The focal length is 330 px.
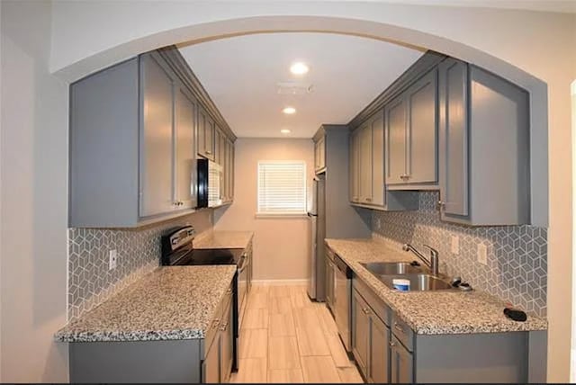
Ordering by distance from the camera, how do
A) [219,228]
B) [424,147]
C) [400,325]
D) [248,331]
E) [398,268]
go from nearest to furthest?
[400,325], [424,147], [398,268], [248,331], [219,228]

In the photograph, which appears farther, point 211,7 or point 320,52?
point 320,52

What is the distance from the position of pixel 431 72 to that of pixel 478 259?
4.08ft

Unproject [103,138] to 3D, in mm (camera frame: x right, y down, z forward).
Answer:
(-904, -266, 1619)

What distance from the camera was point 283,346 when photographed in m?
3.33

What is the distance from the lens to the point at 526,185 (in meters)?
1.72

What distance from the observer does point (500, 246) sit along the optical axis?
1.94 m

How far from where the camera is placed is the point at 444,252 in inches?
103

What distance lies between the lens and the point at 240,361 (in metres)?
3.03

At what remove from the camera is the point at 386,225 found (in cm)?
382

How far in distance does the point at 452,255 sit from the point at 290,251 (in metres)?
3.20

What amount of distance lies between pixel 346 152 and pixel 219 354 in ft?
9.79

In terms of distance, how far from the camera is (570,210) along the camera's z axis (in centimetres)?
162

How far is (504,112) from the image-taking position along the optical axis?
173 cm

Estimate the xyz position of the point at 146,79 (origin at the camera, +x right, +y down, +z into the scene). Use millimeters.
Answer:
(-728, -580, 1700)

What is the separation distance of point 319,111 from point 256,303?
2.71 meters

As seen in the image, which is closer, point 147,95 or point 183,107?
point 147,95

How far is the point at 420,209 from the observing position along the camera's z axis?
3027 mm

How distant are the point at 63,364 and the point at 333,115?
10.5ft

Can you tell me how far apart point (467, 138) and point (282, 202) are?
388 centimetres

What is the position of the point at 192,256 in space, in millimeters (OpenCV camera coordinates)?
(-983, 660, 3396)

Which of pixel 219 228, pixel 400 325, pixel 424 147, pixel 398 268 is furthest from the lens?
pixel 219 228

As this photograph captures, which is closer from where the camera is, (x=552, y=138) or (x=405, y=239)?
(x=552, y=138)
